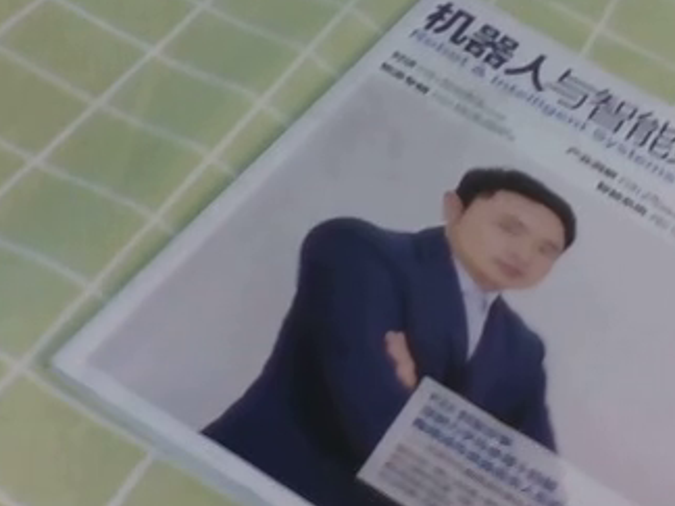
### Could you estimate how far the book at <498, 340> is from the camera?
around 44.1 centimeters

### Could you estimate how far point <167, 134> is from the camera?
around 46.9 centimeters

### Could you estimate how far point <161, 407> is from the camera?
around 38.8 centimeters

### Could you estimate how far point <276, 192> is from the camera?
around 46.3 centimeters

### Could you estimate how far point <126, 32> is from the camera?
around 50.1 centimeters

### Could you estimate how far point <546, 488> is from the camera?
around 40.3 centimeters

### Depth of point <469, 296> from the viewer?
around 45.1 centimeters

